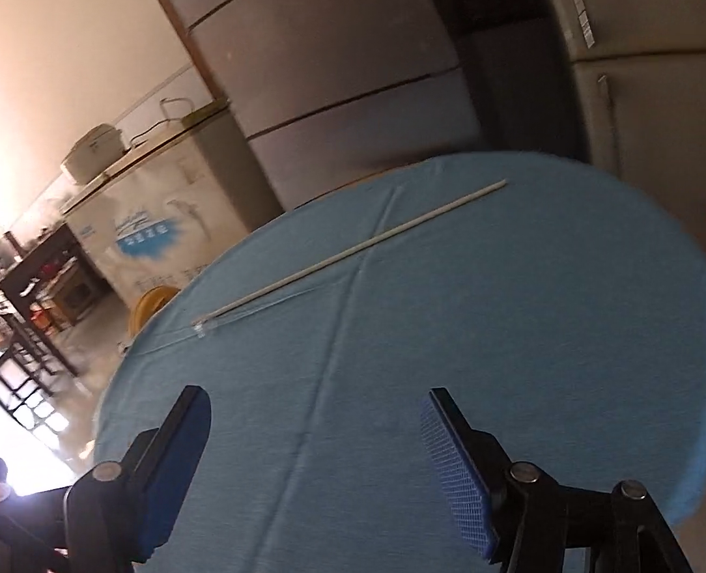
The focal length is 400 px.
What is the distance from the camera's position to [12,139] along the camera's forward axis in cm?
227.5

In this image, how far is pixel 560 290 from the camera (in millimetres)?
392

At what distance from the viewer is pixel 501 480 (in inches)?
3.08

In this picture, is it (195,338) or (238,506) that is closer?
(238,506)

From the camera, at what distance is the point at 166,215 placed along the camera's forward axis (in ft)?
4.440

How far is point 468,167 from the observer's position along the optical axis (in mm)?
712

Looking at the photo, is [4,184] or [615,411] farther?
[4,184]

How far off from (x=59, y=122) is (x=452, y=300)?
9.414 ft

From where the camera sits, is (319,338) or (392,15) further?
(392,15)

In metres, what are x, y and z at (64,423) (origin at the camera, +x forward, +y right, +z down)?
(1.709, -1.594, 0.781)

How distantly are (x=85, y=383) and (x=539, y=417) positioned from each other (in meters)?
2.459

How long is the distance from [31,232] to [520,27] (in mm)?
3711

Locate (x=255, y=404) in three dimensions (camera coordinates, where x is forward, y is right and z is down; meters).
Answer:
(0.436, -0.110, 0.136)

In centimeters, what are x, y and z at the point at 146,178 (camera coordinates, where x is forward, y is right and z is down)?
(125.9, -73.5, -39.2)

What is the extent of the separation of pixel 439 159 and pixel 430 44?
0.804 ft

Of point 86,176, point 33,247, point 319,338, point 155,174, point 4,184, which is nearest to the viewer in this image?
point 319,338

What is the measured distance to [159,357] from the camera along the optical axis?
0.602 meters

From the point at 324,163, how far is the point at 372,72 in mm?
270

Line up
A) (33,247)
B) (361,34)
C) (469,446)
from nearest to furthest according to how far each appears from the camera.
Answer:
(469,446) → (361,34) → (33,247)

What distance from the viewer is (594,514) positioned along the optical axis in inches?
2.70

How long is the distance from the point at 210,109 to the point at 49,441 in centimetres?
192.9

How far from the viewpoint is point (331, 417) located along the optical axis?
38.3 centimetres

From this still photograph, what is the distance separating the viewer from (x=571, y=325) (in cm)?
35.2
